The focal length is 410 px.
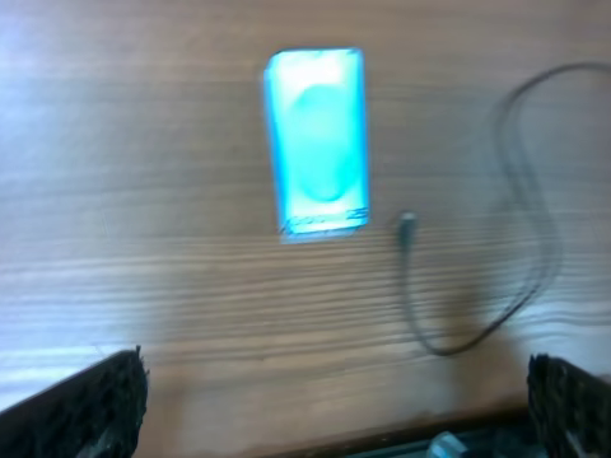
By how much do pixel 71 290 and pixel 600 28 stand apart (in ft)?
1.655

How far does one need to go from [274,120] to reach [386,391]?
285 millimetres

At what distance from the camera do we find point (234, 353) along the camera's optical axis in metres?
0.378

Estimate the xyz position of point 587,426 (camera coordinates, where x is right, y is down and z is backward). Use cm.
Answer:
(5.4, 3.8, -7.3)

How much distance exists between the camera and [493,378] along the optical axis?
1.404ft

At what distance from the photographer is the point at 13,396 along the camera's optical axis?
360 mm

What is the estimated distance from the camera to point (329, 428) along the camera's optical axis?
41.4 centimetres

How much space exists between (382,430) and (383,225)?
0.224m

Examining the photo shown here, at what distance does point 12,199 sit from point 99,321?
11.2 cm

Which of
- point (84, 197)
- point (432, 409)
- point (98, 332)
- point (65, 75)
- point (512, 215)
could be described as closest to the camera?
point (65, 75)

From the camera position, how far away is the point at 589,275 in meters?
0.412

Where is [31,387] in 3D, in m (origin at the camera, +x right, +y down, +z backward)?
(-0.225, 0.131, -0.360)

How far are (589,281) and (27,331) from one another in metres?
0.530

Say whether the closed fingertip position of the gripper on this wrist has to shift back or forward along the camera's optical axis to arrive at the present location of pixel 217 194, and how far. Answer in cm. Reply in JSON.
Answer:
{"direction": "forward", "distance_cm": 24.4}

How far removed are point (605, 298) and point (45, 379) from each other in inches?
21.68

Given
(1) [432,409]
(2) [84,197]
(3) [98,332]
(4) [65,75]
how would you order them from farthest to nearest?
(1) [432,409]
(3) [98,332]
(2) [84,197]
(4) [65,75]

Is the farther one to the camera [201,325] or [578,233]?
[578,233]

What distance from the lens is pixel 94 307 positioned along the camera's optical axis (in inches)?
13.75

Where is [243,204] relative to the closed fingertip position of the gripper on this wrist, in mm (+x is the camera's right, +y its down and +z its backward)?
(-58, -54, -249)

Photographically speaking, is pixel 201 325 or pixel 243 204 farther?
pixel 201 325

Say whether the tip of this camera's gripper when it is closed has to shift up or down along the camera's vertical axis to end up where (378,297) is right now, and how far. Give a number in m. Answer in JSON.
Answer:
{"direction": "down", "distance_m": 0.030}

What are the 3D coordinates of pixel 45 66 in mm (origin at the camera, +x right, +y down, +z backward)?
(-178, -112, -301)

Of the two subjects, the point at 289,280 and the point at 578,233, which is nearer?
the point at 289,280

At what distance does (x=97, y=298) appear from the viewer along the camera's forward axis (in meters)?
0.348

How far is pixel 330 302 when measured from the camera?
0.377m

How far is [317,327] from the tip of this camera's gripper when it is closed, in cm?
29.3

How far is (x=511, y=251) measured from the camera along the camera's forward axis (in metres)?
0.390
